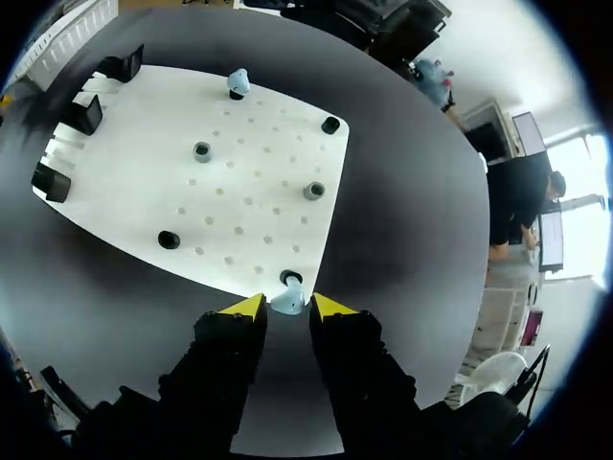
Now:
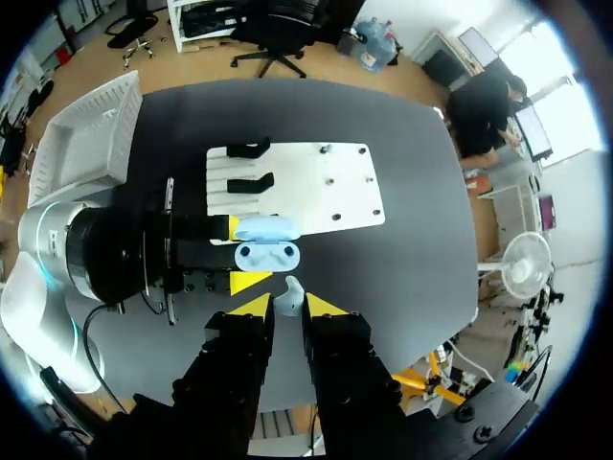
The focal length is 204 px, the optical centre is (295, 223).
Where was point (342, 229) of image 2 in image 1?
[180, 275]
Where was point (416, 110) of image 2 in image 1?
[458, 140]
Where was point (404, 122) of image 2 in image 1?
[438, 141]
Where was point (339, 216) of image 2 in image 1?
[170, 240]
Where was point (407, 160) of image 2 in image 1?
[423, 198]
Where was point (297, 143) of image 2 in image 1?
[202, 73]
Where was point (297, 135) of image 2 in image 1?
[218, 67]
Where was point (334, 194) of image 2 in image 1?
[200, 185]
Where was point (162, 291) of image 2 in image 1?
moved
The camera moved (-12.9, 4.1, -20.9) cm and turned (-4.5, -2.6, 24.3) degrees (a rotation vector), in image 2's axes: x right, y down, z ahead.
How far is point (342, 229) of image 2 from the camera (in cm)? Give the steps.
Same point in image 1: (180, 275)
Lens distortion: too large to triangulate
Depth by eye ≈ 33.0 cm
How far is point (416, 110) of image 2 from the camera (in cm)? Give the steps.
Same point in image 1: (458, 140)
Lens distortion: too large to triangulate
Depth by eye ≈ 43.8 cm
